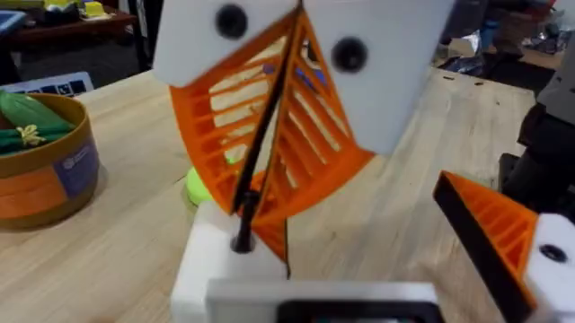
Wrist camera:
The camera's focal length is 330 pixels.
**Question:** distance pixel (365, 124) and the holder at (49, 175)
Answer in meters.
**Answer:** Roughly 0.327 metres in a straight line.

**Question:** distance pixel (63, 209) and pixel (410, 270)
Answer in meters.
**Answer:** Roughly 0.378 metres in a straight line.

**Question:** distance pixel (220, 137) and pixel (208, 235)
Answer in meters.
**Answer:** Roughly 0.050 metres in a straight line.

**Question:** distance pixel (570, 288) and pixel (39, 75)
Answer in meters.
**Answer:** Roughly 3.421 metres in a straight line.

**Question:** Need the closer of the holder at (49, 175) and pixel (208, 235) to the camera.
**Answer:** Closer: pixel (208, 235)

